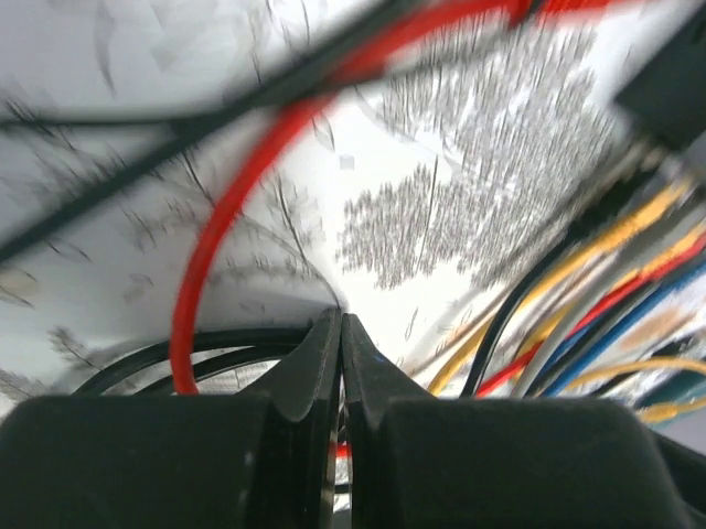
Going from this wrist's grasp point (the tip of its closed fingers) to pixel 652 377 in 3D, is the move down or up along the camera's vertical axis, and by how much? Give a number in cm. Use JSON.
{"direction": "down", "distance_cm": 9.1}

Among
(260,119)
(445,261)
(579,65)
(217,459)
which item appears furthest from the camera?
(445,261)

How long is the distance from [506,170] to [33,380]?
0.150 meters

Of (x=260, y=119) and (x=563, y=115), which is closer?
(x=260, y=119)

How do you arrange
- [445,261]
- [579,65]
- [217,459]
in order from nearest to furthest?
[217,459] < [579,65] < [445,261]

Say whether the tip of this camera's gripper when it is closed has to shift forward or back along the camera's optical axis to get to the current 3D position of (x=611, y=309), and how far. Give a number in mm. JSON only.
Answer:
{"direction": "forward", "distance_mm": 63}

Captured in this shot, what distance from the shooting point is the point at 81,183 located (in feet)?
0.282

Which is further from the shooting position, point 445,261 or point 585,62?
point 445,261

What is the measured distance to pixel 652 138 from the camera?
0.450 ft

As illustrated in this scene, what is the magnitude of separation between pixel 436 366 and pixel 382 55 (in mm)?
158

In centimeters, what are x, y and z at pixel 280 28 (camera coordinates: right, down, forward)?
(-1.2, -4.4, 7.9)

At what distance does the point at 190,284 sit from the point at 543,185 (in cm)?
11.3

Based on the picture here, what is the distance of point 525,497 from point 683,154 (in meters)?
0.149

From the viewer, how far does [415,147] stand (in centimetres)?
11.0

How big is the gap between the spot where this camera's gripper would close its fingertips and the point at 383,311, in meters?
0.019

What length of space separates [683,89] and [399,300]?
0.346 feet

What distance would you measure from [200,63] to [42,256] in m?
0.055

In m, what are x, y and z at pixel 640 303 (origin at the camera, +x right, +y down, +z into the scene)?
(0.149, 0.018, 0.216)

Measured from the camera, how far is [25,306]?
10.2cm

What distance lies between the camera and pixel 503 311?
0.182 metres

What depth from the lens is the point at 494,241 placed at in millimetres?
154

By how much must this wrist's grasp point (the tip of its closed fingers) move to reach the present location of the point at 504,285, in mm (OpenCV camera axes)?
(68, -11, 30)

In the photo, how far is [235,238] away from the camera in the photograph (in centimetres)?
11.0

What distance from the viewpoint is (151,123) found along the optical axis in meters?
0.083

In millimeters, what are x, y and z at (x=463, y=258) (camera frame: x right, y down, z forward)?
(43, -4, 154)

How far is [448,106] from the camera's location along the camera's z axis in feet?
0.344

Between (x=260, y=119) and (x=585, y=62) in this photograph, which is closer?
(x=260, y=119)
